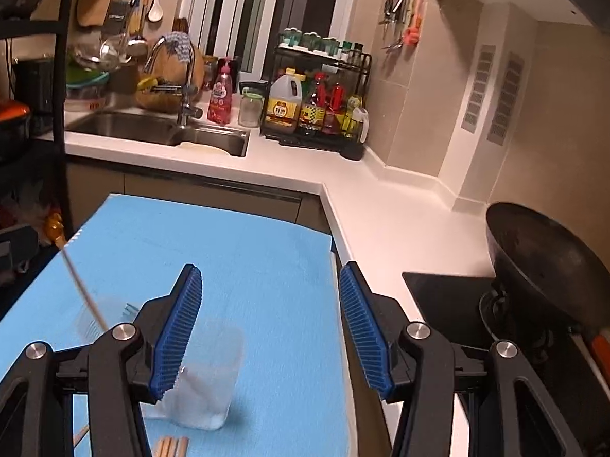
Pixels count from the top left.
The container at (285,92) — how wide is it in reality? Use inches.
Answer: About 5.0 in
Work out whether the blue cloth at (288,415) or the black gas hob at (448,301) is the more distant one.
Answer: The black gas hob
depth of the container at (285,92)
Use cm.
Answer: About 118.6 cm
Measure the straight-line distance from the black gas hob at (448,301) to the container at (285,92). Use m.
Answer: About 0.953 m
